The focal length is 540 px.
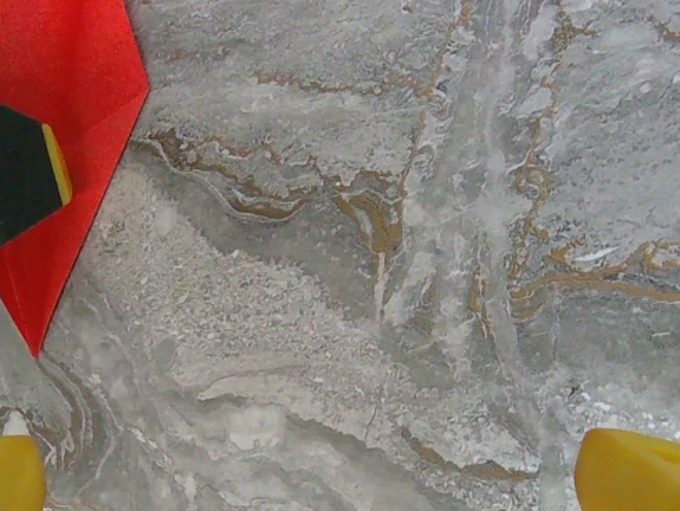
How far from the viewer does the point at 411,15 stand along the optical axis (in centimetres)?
19.0

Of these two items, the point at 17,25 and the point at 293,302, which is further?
the point at 17,25

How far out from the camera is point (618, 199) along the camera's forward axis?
156mm

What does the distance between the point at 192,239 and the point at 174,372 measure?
0.053 metres

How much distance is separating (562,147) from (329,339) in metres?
0.095

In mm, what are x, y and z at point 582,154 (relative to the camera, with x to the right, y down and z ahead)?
(70, -29, 162)

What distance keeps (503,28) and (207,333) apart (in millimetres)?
149

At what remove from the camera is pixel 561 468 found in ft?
0.501

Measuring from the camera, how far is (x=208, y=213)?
215 millimetres

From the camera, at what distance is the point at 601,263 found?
15.6cm

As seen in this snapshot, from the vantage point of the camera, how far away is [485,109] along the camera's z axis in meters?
0.175

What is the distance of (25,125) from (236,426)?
0.143m

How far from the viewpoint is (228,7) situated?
8.87 inches

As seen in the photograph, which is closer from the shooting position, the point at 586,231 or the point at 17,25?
the point at 586,231

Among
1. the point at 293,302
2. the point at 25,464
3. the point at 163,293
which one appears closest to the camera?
the point at 25,464

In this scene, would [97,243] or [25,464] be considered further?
[97,243]

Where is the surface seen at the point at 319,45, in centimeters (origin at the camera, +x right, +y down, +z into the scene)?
(-0.8, -7.9, 20.4)

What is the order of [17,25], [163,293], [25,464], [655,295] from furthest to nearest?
1. [17,25]
2. [163,293]
3. [655,295]
4. [25,464]

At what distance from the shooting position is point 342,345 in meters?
0.184

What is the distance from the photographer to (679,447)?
86mm

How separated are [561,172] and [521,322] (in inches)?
1.80

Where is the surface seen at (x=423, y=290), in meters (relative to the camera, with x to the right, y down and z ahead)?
(0.026, 0.011, 0.175)

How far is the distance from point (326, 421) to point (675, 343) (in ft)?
0.341
